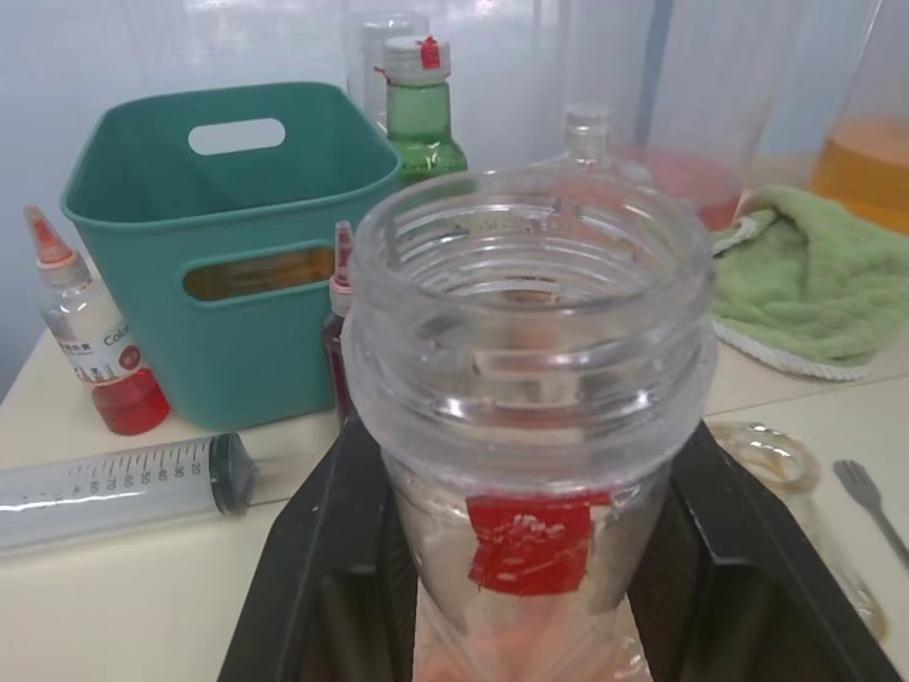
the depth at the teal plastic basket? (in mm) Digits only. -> 307
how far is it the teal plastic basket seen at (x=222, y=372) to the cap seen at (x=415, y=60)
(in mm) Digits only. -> 210
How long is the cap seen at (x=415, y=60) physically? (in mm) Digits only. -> 40
